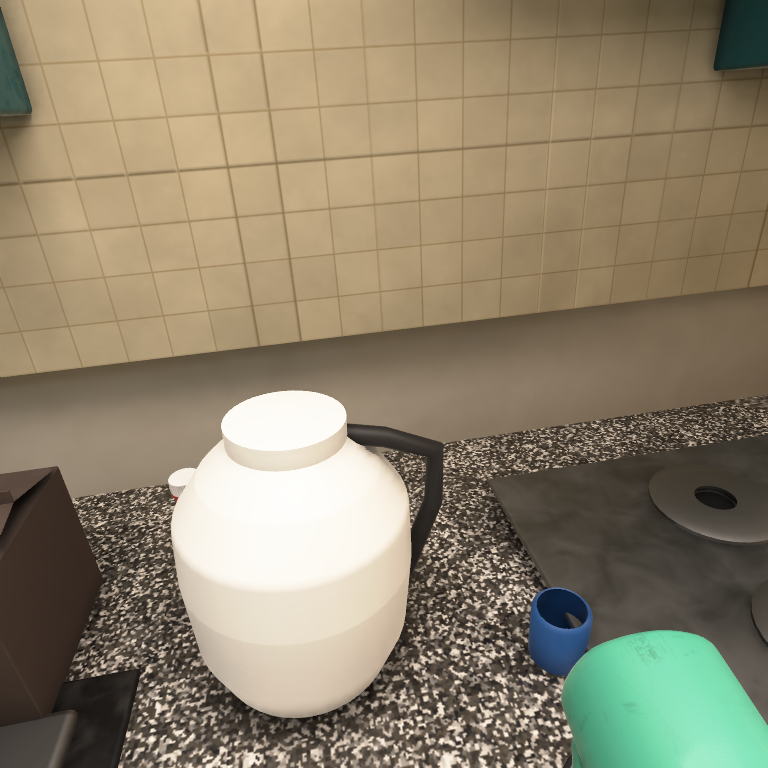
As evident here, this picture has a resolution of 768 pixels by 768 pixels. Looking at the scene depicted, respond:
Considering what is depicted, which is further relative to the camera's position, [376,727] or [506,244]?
[506,244]

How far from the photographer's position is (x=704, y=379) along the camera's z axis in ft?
6.559

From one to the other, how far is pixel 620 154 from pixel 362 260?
0.704m

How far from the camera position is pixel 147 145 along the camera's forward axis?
1.193m

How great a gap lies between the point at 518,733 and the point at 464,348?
134.0 cm

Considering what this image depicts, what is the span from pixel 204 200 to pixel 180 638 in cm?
97.1

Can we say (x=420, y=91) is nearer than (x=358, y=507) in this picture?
No

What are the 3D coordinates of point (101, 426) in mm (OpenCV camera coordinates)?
(-864, 130, 1672)

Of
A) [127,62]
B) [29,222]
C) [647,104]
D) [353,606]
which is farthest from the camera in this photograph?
[647,104]

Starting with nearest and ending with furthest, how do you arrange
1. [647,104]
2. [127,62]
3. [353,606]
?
[353,606]
[127,62]
[647,104]

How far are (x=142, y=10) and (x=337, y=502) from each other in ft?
3.755

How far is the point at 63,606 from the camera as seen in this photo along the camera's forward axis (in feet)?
1.992

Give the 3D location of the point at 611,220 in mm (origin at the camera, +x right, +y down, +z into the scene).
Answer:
(605, -435, 1455)

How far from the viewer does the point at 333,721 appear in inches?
21.04

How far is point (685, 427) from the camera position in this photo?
3.144 feet

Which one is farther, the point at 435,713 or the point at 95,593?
the point at 95,593

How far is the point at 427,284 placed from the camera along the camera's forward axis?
144.4 cm

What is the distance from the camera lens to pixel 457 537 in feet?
2.460

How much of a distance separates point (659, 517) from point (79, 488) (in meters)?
1.698

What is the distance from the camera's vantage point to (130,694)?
1.863ft

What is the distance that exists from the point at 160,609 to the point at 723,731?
645 mm

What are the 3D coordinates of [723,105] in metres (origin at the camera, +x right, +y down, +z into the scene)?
(0.852, -0.699, 1.372)

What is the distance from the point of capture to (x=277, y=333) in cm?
143.1
